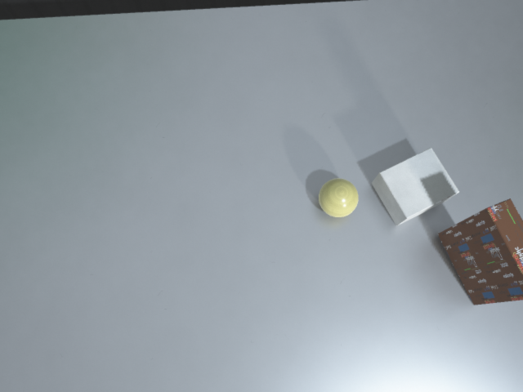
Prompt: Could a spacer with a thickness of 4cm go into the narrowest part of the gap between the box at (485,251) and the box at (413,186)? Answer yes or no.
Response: No

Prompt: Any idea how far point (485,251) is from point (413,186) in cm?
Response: 10cm

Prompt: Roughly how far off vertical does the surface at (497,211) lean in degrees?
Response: 90°

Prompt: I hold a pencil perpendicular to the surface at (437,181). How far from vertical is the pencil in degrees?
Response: 0°

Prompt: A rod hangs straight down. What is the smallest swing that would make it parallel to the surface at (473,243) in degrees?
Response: 0°

